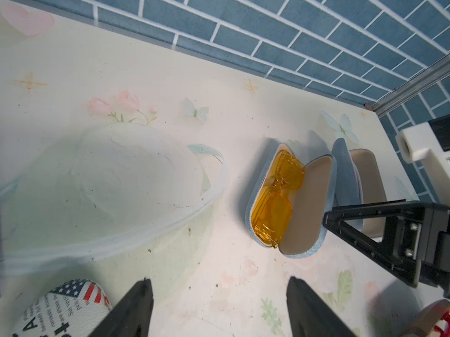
* **lateral and vertical TCP move to the newsprint case seen at (65, 306):** left 11 centimeters, down 6 centimeters
* **the newsprint case seen at (65, 306) camera range:** 15 centimeters
